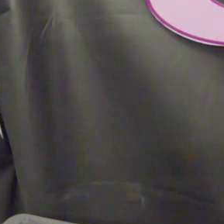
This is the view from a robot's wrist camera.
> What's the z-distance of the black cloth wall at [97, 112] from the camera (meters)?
~0.321 meters
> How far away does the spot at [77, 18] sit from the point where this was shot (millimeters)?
~301 millimeters
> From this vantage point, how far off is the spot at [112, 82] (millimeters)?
~309 millimeters
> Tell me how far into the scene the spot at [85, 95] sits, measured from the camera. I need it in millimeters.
~320 millimeters
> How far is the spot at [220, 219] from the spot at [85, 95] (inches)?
~10.5 inches
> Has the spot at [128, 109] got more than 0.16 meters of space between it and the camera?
yes
